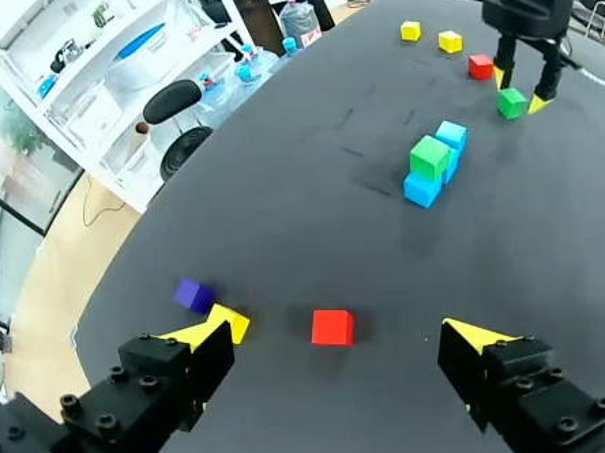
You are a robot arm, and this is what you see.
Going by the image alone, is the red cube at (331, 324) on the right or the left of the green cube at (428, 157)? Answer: left
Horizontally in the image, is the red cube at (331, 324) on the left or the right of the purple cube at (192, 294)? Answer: right
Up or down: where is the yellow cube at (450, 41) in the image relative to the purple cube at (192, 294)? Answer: up
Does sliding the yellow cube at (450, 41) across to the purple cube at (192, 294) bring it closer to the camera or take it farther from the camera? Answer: closer
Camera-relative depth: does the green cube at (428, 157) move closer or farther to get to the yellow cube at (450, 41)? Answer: farther
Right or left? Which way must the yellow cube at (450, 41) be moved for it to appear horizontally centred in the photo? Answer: left
